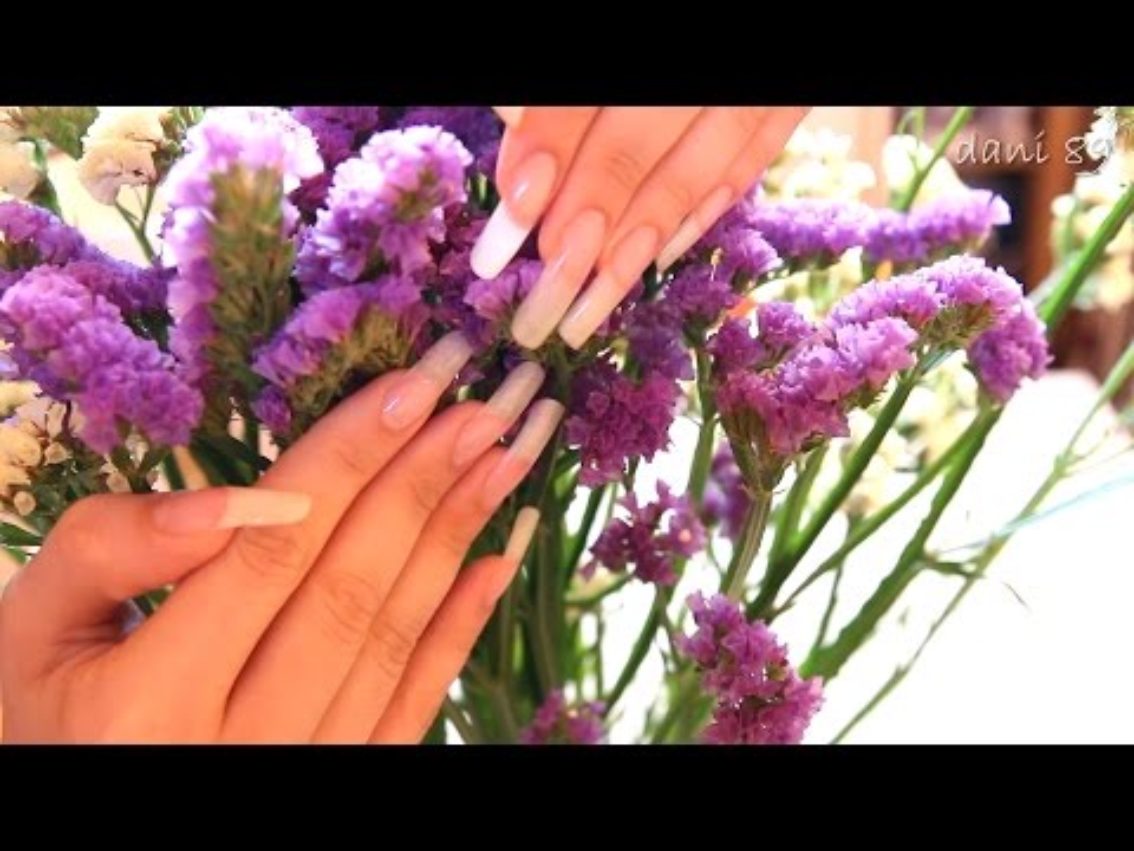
For my lab report, what is the width of the purple flower cluster at (197,209)?
27 millimeters
Quick one: depth of the purple flower cluster at (197,209)?
A. 389 millimeters
B. 257 millimeters
A
